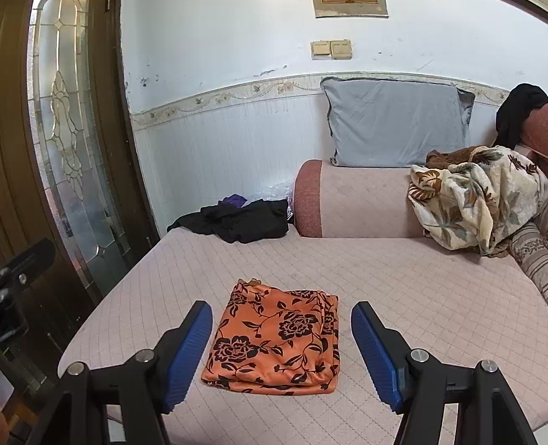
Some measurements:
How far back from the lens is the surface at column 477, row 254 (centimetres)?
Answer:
63.5 centimetres.
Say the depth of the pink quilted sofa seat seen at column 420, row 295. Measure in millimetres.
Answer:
537 millimetres.
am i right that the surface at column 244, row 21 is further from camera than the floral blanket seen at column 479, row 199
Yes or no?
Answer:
Yes.
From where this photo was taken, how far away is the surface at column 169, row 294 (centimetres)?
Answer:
65.8 centimetres.
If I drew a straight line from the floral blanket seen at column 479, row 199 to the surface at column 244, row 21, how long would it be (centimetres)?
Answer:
114.7 centimetres.
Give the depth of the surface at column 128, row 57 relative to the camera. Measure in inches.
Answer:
39.1 inches.
